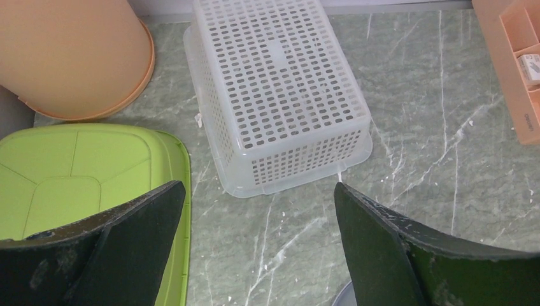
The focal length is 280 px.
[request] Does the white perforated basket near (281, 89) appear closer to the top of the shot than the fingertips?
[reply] Yes
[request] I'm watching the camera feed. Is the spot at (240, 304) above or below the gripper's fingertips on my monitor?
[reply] Below
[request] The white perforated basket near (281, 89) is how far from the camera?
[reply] Approx. 38.3 cm
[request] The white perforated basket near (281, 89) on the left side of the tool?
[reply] No
